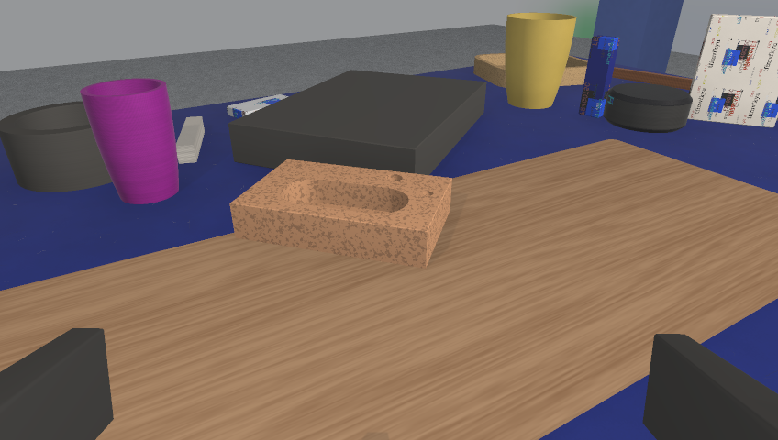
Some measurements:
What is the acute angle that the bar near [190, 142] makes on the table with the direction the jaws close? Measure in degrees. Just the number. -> 77
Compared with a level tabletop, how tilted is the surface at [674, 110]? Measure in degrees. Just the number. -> 90
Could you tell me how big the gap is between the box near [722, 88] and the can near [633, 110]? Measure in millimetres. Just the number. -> 12
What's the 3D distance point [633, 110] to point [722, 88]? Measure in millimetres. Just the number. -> 114
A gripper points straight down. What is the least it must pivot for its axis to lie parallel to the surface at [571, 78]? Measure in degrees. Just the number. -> 0
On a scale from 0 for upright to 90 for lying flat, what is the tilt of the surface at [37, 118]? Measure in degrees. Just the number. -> 0
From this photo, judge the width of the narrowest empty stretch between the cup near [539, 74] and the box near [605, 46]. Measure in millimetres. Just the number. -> 28
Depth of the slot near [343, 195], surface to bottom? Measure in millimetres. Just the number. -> 18
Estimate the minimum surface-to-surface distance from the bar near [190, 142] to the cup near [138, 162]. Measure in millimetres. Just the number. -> 37
